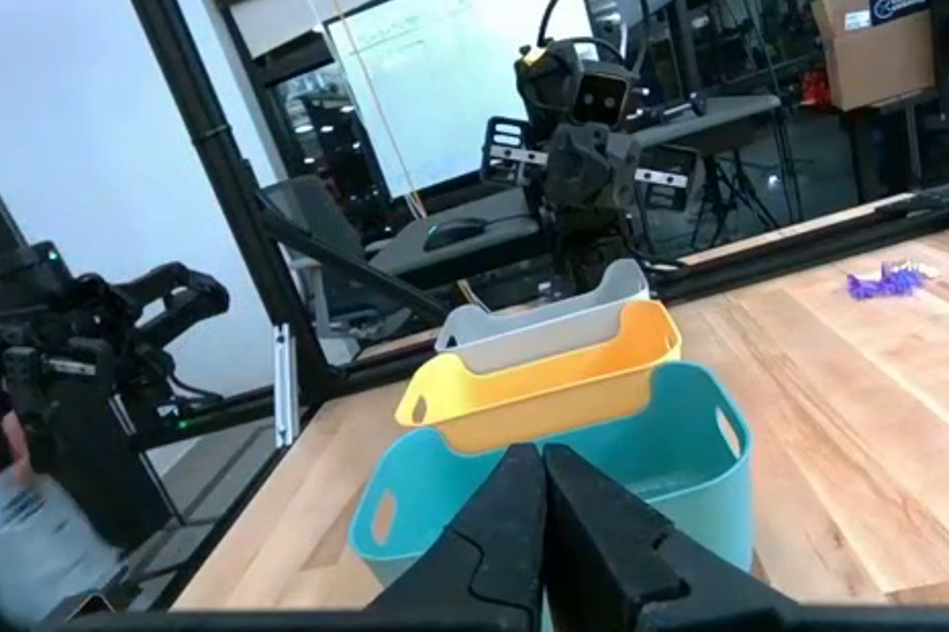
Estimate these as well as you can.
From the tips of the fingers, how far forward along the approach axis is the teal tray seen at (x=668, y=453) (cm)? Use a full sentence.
Depth-wise, along the approach, the teal tray seen at (x=668, y=453) lies in front of the fingers by 27cm.
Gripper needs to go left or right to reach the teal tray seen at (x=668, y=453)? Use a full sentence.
In this image, the teal tray seen at (x=668, y=453) sits on the gripper's right.
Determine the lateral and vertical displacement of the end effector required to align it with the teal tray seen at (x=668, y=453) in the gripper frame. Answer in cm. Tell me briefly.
Move the gripper 11cm to the right and 15cm down.
